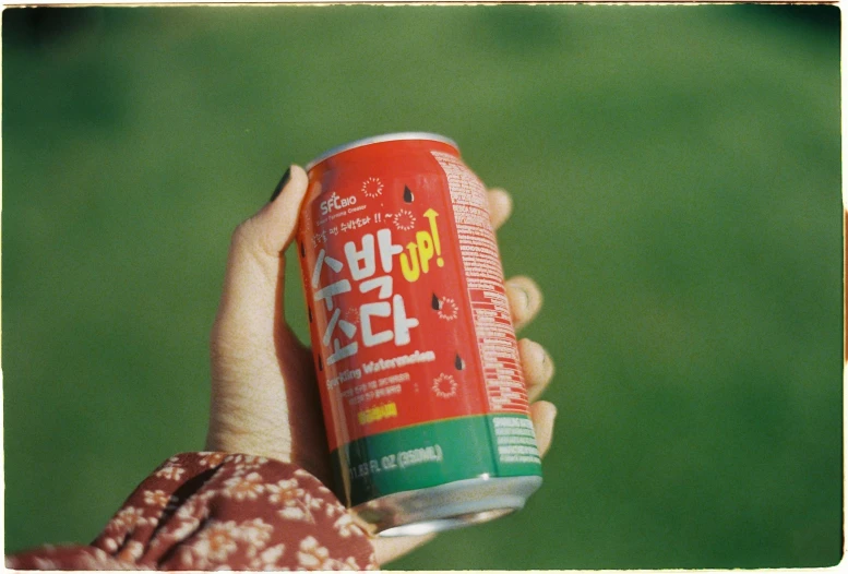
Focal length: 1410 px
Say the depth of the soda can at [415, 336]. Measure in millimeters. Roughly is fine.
Around 456 mm.
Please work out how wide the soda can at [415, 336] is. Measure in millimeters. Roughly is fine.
Somewhere near 65 mm.
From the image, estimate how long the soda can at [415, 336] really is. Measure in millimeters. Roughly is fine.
It comes to about 130 mm.
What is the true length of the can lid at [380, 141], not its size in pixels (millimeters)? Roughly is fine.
I make the can lid at [380, 141] about 51 mm.
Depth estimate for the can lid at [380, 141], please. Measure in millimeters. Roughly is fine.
474 mm, roughly.
